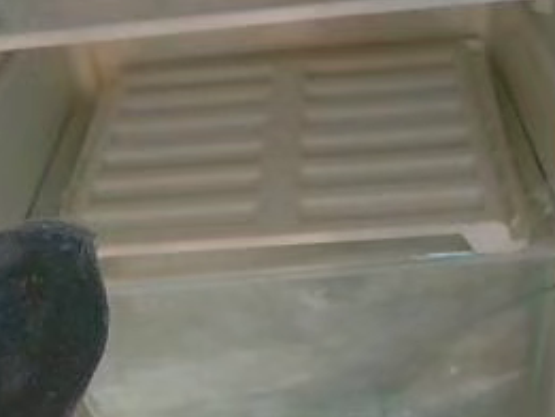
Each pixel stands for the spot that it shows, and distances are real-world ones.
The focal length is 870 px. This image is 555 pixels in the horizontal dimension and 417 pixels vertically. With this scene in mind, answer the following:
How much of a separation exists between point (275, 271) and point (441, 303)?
11.9cm

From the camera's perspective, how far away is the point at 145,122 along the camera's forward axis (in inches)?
27.48

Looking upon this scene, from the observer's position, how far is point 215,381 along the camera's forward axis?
25.80 inches

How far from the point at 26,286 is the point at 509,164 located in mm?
557

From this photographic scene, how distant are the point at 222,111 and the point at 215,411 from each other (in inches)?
9.29

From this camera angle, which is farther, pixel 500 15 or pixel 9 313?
pixel 500 15

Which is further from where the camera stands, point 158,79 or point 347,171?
point 158,79

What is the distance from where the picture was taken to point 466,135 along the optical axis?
631 mm

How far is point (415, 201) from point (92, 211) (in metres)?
0.226

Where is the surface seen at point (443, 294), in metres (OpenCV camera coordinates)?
(0.114, 0.060, 0.590)

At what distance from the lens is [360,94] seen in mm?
689

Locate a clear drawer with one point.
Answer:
(317,347)

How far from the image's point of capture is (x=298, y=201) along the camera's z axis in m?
0.594

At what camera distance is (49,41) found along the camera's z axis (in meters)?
0.485

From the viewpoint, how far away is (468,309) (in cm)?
59.9

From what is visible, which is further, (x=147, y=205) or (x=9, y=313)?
(x=147, y=205)

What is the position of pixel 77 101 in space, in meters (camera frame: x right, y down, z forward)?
(-0.170, -0.091, 0.751)

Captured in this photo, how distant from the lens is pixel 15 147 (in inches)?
24.93
